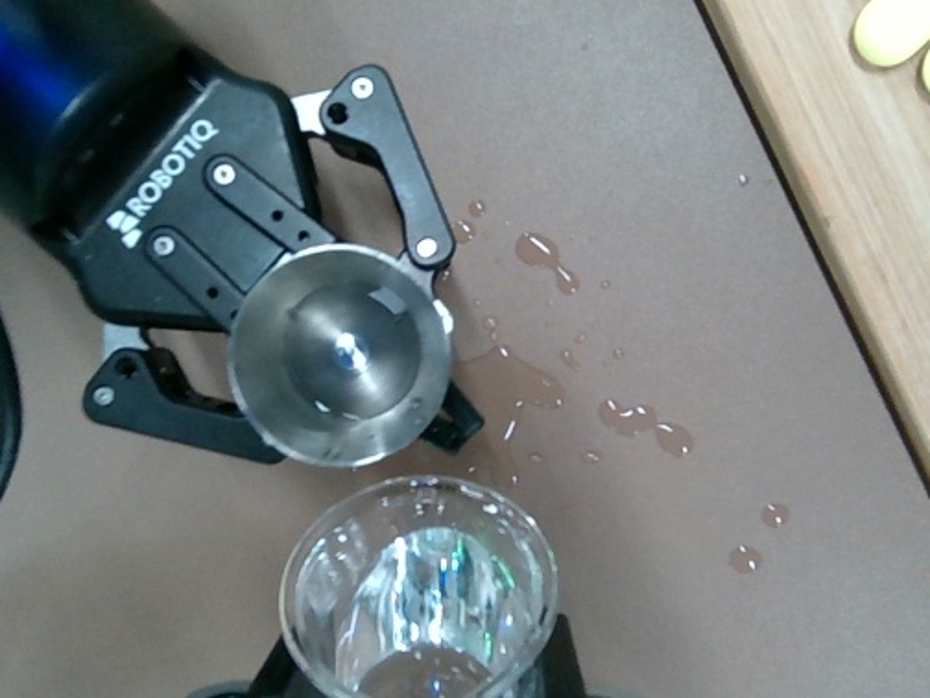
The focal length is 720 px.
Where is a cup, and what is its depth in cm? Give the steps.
Location: (421, 588)
Edge pixels: (324, 695), (557, 586)
Apparent size = √((557 − 324)² + (695 − 586)²) = 257 px
Physical size ≈ 5.2 cm
Distance from the camera = focal length × physical size ÷ apparent size = 720 × 5.2 ÷ 257 = 14.6 cm
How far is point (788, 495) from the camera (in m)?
0.283
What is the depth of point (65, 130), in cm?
14.9
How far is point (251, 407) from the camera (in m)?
0.145
